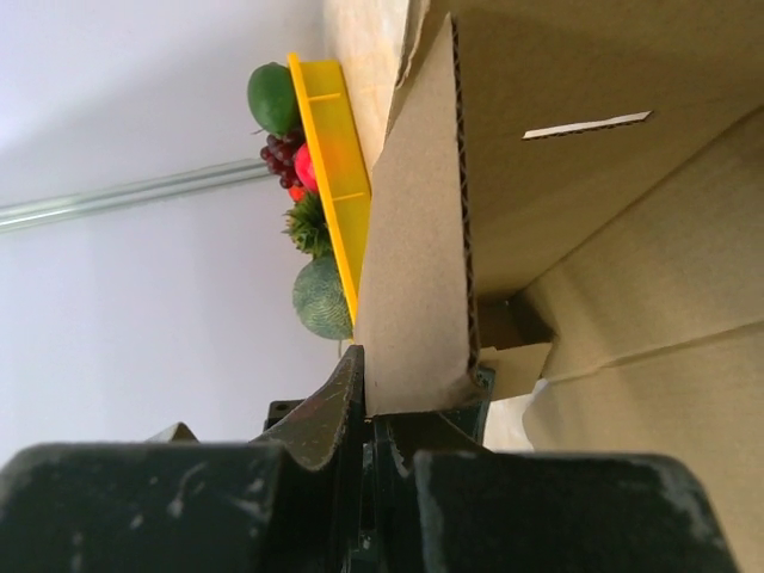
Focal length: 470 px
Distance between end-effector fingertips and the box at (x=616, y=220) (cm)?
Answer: 10.6cm.
